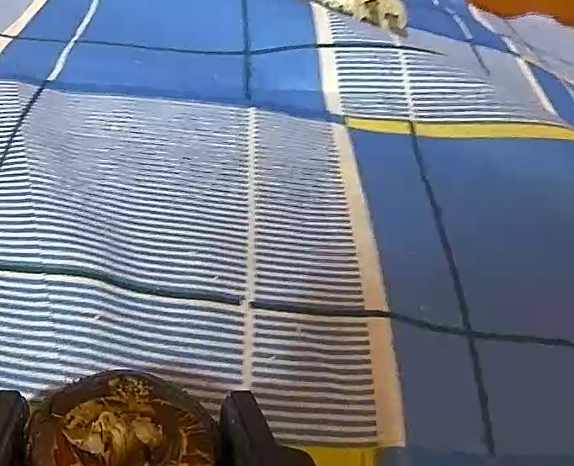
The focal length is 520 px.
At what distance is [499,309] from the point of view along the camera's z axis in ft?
0.586

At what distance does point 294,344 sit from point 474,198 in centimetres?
11.8

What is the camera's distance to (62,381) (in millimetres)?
121

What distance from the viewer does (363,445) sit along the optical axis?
13.1 cm

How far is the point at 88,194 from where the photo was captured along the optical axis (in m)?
0.173

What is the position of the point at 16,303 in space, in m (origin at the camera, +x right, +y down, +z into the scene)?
(-0.078, 0.021, 0.135)

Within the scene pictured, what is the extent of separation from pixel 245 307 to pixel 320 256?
0.115 ft

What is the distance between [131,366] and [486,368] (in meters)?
0.113

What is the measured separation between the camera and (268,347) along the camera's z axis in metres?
0.146

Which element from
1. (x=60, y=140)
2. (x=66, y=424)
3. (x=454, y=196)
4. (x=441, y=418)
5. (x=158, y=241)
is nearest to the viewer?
(x=66, y=424)

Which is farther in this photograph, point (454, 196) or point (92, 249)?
point (454, 196)

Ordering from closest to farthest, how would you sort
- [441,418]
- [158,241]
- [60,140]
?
1. [441,418]
2. [158,241]
3. [60,140]

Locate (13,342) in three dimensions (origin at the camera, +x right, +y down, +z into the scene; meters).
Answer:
(-0.074, 0.031, 0.126)

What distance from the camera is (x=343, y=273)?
172 mm

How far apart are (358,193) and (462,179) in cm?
5.8

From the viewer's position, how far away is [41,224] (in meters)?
0.158

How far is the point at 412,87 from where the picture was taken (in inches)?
9.79

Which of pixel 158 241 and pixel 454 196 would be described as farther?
pixel 454 196

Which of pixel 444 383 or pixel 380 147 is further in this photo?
pixel 380 147

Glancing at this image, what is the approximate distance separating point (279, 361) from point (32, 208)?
9.8cm

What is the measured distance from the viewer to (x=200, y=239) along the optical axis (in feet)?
0.555

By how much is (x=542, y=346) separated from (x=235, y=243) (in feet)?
0.392

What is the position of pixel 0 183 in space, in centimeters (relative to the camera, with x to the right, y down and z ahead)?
(-10.3, -1.9, 16.8)
